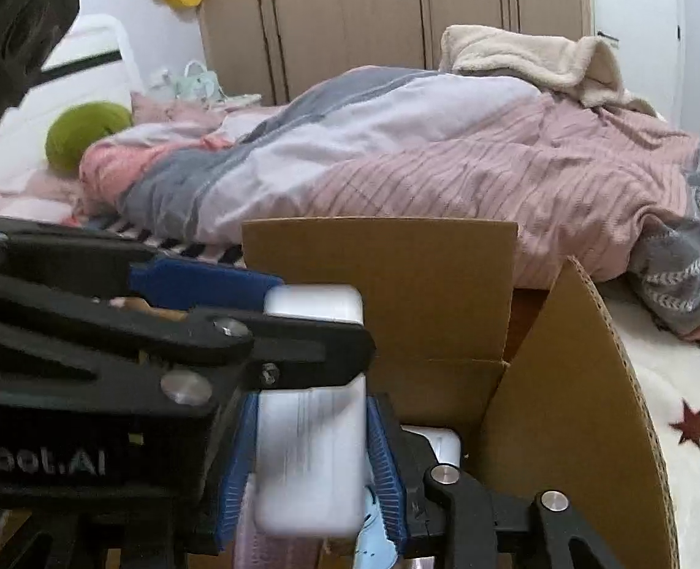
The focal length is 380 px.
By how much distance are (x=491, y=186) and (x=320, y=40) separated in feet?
5.959

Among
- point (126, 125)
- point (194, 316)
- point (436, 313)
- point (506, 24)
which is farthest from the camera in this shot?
point (506, 24)

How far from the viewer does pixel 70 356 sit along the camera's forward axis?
3.9 centimetres

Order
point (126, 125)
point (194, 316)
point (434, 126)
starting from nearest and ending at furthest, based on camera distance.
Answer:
point (194, 316) → point (434, 126) → point (126, 125)

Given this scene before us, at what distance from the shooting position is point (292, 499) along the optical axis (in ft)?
0.301

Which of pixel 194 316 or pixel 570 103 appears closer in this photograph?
pixel 194 316

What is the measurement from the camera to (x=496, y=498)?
72 millimetres

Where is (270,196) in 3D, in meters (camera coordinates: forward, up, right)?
(0.429, 0.104, -0.092)

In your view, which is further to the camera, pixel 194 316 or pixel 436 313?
pixel 436 313

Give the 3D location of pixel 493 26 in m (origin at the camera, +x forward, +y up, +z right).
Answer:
(1.460, 1.281, 0.750)

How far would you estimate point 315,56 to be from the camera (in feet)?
5.805

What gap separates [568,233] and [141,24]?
1939 millimetres

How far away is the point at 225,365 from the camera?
6.4 cm

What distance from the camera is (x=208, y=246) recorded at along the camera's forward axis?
52.1 cm

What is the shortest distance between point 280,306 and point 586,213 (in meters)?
0.321

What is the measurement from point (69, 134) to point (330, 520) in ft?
3.002

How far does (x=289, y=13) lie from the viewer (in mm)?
1631

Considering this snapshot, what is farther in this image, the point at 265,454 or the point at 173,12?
the point at 173,12

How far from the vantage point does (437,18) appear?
1.510 m

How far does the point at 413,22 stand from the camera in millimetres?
1554

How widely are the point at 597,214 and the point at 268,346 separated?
1.137ft

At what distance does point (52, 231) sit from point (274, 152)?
1.317ft

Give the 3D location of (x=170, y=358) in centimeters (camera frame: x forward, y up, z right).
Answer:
(5.8, -1.3, -3.0)
